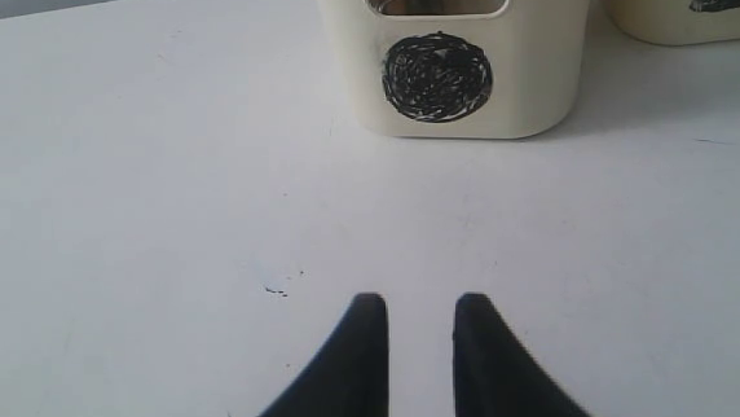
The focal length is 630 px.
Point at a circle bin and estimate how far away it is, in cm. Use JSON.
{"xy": [453, 74], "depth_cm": 39.5}
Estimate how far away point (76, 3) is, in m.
0.760
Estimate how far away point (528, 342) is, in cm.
30.9
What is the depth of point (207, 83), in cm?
55.0
